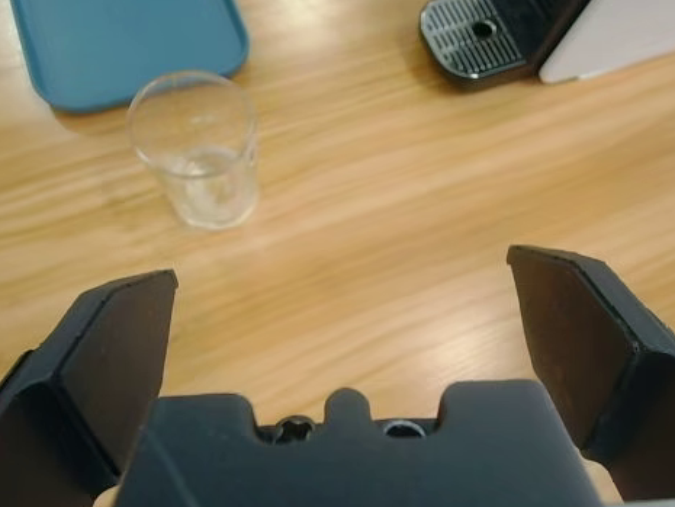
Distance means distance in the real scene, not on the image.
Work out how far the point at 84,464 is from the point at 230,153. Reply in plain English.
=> The distance is about 29.6 centimetres.
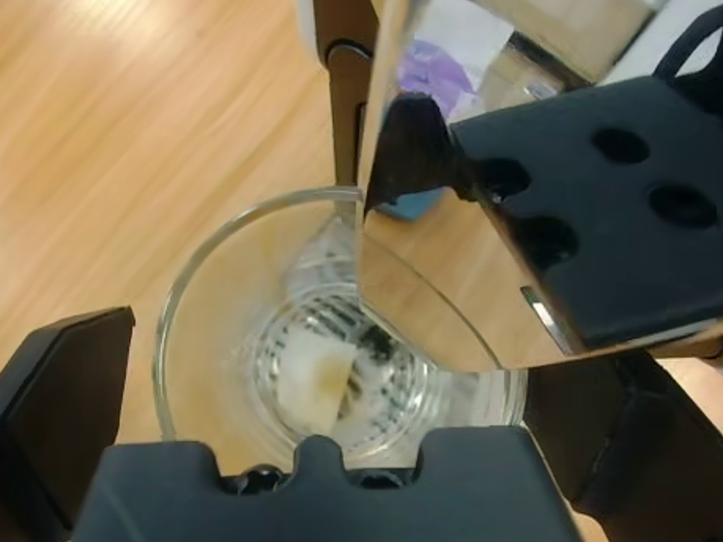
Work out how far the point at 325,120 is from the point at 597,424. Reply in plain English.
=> The distance is about 17.1 centimetres.
